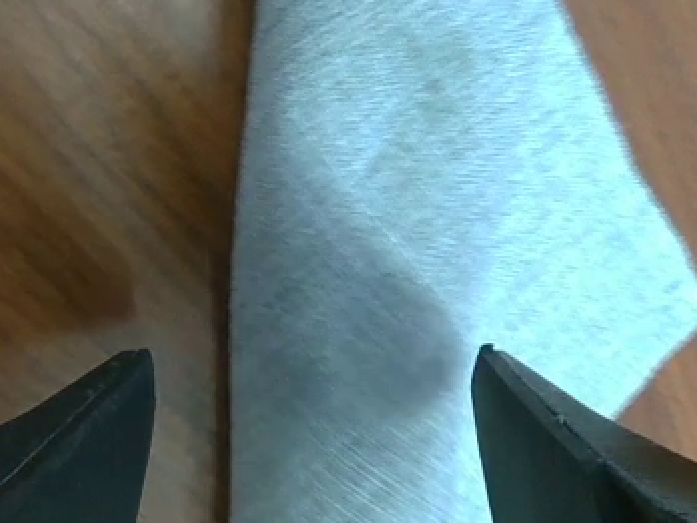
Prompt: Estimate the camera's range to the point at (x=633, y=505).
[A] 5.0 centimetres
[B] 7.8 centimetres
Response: B

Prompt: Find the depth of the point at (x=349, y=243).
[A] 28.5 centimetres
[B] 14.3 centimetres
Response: B

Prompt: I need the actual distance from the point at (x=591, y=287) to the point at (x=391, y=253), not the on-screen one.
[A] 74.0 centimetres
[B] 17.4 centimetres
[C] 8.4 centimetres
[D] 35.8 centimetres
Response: C

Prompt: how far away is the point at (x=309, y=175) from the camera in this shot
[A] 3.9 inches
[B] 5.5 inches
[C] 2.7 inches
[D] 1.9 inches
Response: B

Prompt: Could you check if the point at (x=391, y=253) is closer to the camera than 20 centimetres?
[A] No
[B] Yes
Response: B

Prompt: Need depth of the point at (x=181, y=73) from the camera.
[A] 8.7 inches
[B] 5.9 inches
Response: B

